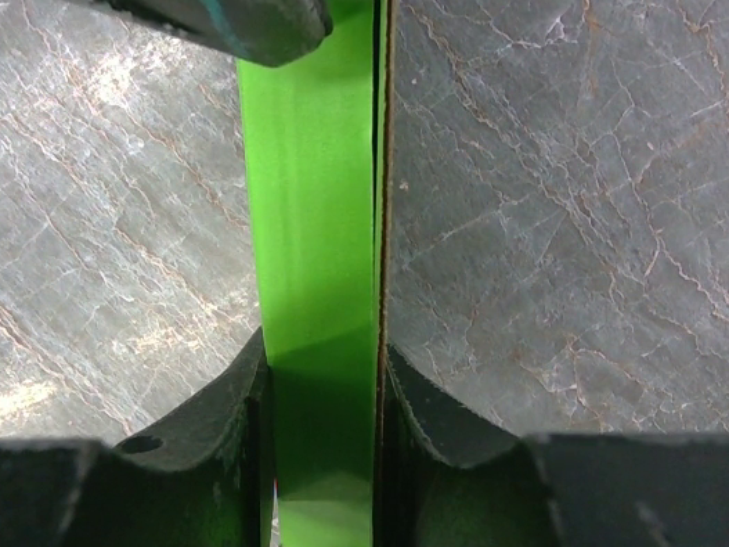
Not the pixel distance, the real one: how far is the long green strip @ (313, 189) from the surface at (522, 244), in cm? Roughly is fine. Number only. 12
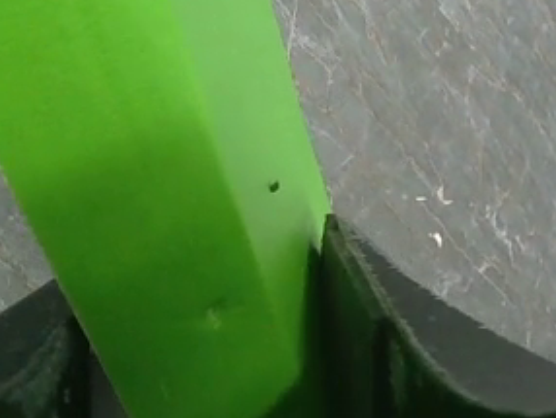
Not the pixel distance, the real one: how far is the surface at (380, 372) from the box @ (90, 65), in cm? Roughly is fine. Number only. 5
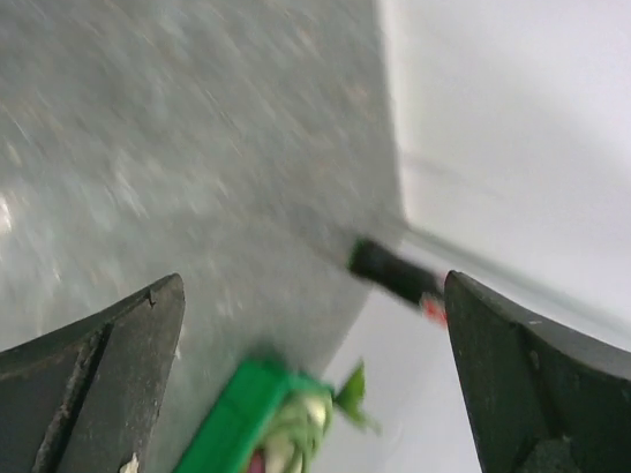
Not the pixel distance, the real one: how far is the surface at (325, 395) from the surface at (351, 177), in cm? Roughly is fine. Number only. 29
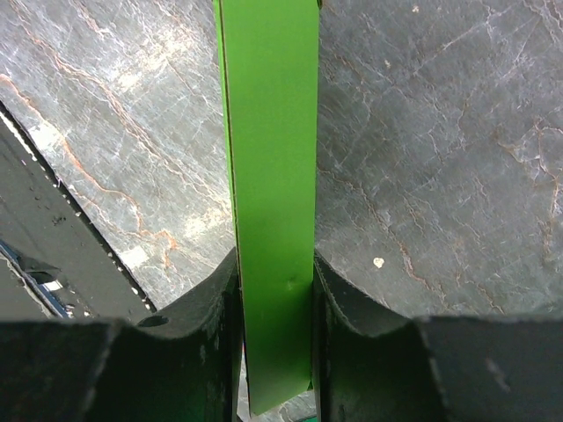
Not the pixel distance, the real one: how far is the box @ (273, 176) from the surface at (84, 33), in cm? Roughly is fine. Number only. 16
